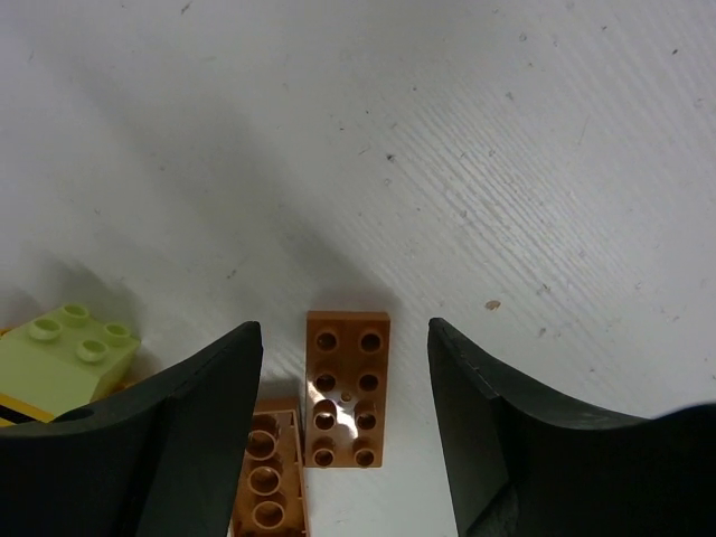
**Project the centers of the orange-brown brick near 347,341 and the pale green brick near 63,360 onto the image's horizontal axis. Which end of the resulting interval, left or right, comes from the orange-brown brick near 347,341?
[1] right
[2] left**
[1] right

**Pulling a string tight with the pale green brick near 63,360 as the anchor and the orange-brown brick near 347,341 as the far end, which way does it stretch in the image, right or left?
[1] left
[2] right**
[2] right

